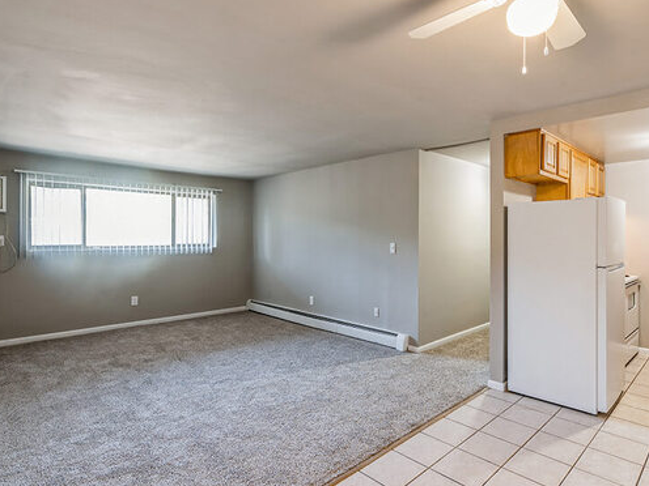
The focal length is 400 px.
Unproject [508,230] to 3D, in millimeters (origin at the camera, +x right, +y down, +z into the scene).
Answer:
(1526, -106, 3333)

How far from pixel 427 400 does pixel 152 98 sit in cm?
307

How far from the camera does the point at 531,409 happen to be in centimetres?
300

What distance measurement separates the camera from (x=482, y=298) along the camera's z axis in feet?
17.7

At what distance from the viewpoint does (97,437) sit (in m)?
2.51

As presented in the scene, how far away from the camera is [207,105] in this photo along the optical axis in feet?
9.70

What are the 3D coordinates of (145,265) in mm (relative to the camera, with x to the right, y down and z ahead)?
(-2547, 323, 5560)

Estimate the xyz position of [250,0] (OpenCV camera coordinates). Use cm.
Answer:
(-32, -103, 165)

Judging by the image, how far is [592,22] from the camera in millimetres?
1834

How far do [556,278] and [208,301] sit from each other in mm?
4865

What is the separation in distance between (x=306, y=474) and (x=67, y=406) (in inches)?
78.5

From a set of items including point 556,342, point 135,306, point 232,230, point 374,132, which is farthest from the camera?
point 232,230

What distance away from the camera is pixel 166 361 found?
4.03m

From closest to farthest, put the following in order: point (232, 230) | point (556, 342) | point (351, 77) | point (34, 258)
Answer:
1. point (351, 77)
2. point (556, 342)
3. point (34, 258)
4. point (232, 230)

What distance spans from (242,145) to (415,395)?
2986 millimetres

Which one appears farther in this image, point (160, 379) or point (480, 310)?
point (480, 310)

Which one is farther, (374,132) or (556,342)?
(374,132)

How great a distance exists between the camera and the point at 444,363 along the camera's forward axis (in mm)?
4015

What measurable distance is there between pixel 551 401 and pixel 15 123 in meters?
5.01

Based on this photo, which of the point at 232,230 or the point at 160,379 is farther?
the point at 232,230

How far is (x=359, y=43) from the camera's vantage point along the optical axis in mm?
2030

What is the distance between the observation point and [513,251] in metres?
3.28

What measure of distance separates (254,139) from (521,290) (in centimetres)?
282
